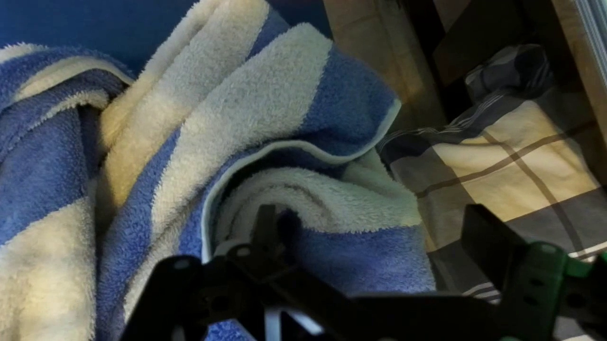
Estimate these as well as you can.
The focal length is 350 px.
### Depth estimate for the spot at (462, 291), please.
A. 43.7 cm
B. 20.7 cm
A

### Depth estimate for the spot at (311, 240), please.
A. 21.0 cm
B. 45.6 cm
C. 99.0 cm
A

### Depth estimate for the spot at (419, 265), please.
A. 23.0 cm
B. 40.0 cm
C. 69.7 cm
A

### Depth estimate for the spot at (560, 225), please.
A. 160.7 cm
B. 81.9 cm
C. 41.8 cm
C

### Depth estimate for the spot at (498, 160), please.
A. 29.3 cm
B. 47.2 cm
B

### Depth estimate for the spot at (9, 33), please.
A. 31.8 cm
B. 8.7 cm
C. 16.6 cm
A

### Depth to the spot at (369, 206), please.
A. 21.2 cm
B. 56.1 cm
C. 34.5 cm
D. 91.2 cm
A

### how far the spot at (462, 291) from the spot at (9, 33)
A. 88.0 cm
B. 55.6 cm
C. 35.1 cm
B

